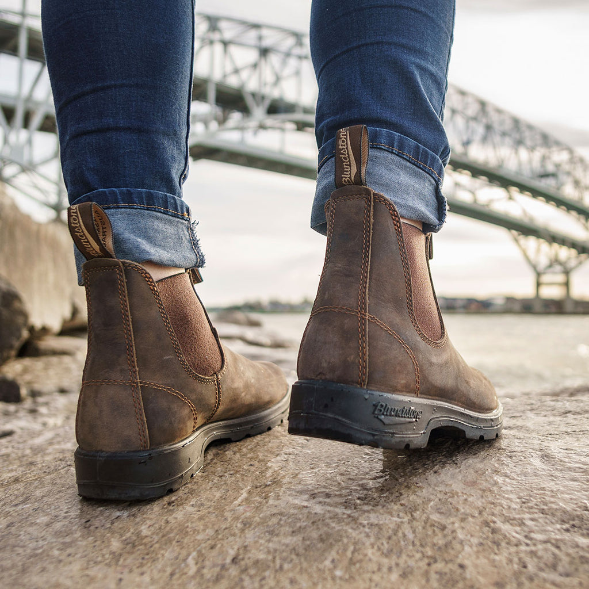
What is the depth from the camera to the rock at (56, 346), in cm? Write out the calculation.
Edges: (21, 348), (86, 346)
Real size across the view: about 37.2 cm
Apparent size = sqrt((86 - 21)^2 + (348 - 346)^2) = 65 px
Focal length: about 470 px
Depth = focal length * real size / apparent size = 470 * 37.2 / 65 = 269.0 cm
